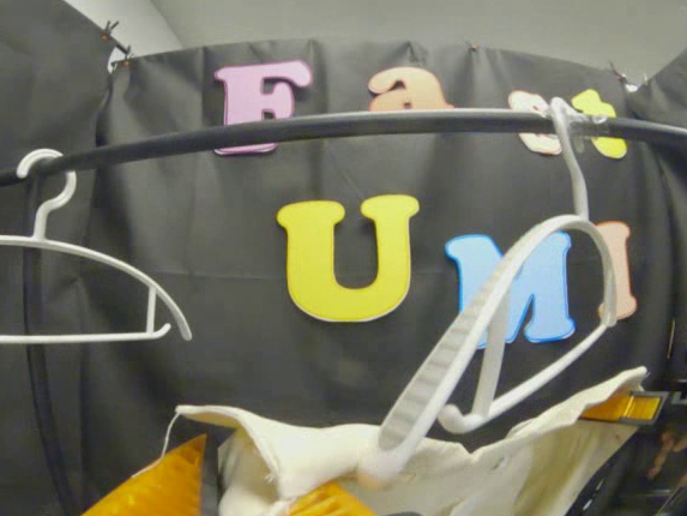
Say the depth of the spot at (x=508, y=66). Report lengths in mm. The spot at (x=508, y=66) sits about 1084 mm away.
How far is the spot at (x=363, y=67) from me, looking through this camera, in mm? I'd estimate 1064 mm.
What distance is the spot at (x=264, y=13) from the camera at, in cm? It's about 194.9 cm away.
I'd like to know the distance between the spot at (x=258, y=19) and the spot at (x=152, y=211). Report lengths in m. About 1.946 m apart.
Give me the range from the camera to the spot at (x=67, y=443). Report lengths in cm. Maybe 62.9 cm.
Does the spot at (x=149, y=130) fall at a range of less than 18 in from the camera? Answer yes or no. no
